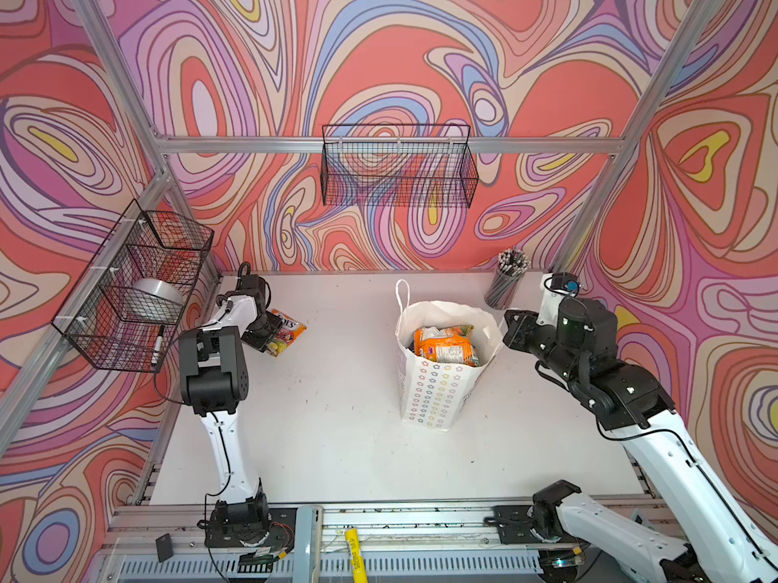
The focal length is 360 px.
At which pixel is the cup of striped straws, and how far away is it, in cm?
(513, 264), 101.6 cm
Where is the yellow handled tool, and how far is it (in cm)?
(351, 535), 71.5 cm
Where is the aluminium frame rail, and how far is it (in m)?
(336, 145), 0.902 m
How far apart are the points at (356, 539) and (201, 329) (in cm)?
51.6
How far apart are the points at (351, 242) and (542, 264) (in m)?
0.69
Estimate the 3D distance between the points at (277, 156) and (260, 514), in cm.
85.9
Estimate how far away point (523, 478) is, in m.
0.82
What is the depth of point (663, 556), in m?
0.47
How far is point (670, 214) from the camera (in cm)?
79.7
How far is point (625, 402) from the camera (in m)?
0.44
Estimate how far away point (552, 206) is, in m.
1.10
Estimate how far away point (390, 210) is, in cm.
110.7
